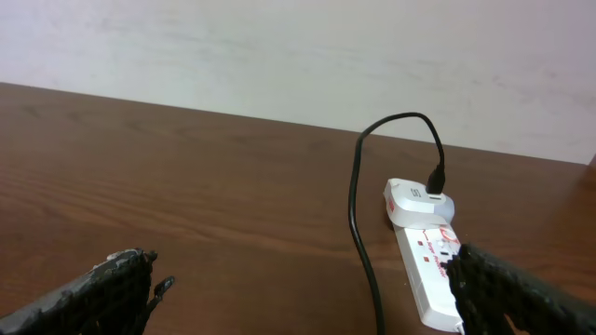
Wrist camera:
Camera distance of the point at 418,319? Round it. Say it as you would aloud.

Twenty-seven centimetres.

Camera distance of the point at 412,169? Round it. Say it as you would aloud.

Fifty centimetres.

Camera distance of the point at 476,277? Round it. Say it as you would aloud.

Eight centimetres.

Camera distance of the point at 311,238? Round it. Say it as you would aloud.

Thirty-four centimetres.

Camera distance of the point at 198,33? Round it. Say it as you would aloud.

Fifty-five centimetres.

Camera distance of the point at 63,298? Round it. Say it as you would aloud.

Seven centimetres.

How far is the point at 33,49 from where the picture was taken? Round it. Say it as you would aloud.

Fifty-nine centimetres.

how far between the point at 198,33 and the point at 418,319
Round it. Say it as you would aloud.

Fifty-six centimetres.

